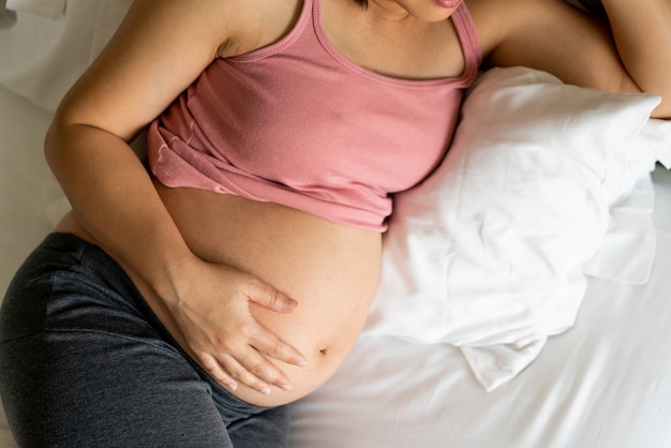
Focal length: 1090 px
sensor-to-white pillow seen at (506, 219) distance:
4.7 ft.
